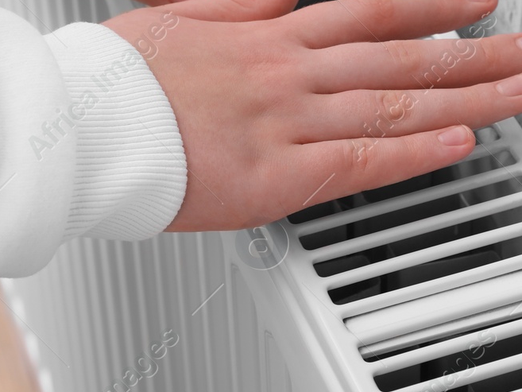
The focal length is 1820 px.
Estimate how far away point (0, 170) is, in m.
0.693
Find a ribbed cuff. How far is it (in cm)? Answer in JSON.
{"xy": [117, 137], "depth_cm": 71.9}
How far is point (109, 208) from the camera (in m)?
0.715
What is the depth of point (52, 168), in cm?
69.3
